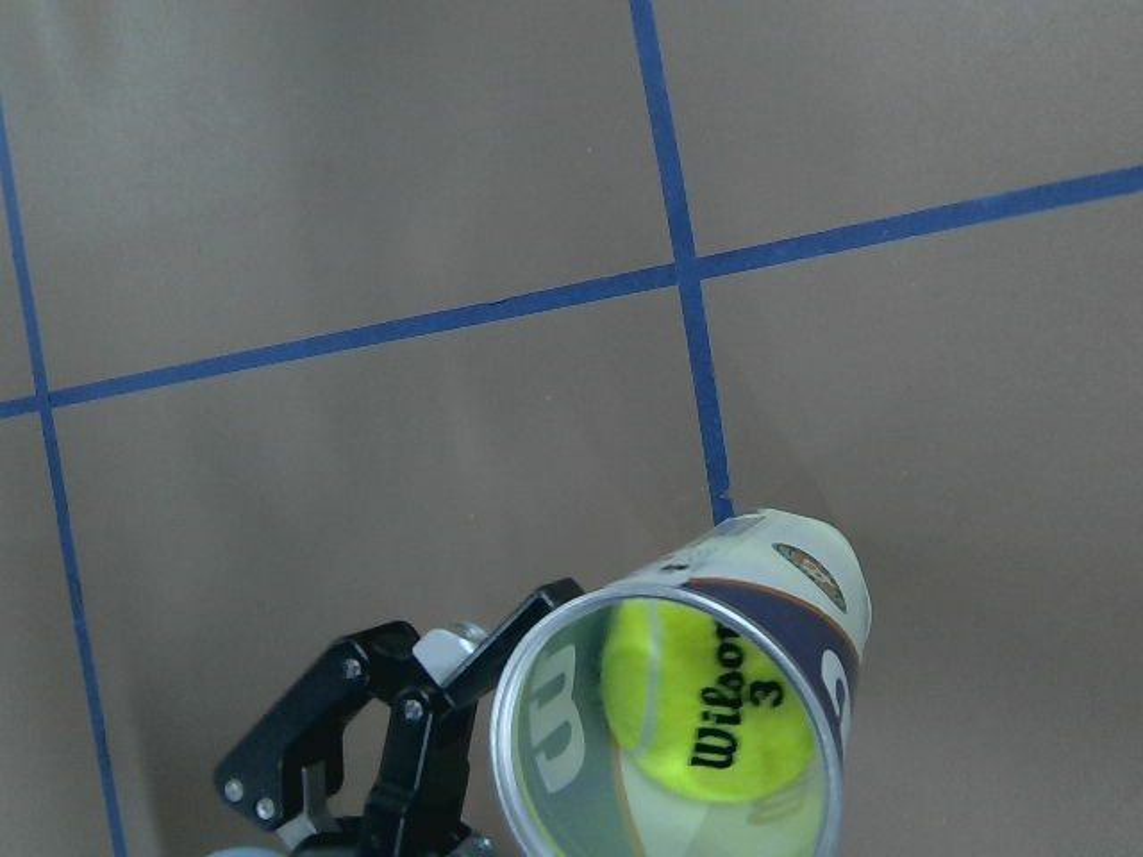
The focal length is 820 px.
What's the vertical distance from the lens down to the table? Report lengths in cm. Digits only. 37.5
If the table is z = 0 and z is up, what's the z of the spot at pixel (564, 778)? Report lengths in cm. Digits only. 19.3
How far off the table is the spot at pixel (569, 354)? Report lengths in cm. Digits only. 0.0
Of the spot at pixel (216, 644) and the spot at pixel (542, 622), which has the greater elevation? spot at pixel (542, 622)
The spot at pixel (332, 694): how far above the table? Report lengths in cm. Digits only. 21.7
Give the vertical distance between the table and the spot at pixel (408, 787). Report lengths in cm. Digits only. 21.7
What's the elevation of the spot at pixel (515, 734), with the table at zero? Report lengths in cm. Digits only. 20.6
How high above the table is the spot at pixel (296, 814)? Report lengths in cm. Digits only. 21.3
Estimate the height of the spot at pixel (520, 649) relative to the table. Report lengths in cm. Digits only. 20.7
